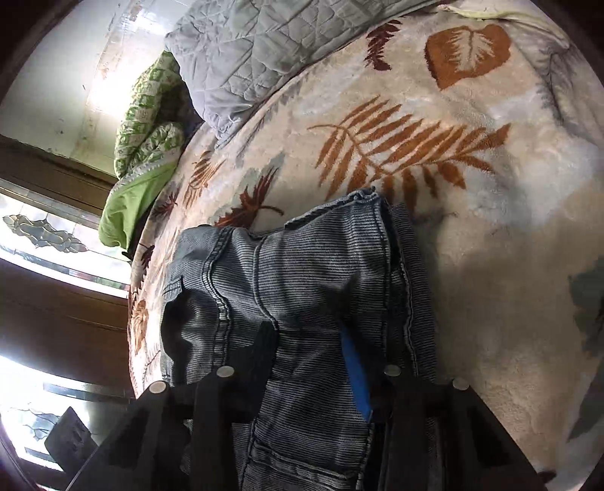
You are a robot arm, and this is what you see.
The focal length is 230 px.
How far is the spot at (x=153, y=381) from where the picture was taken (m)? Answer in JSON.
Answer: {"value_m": 0.33}
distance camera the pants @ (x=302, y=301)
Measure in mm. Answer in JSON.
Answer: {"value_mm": 116}
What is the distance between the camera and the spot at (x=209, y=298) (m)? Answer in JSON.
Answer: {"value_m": 0.15}
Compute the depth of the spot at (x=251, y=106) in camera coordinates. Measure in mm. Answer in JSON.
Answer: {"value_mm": 325}
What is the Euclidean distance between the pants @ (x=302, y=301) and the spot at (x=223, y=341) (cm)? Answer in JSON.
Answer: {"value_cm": 7}
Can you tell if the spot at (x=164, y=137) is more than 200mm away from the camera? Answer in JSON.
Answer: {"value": true}
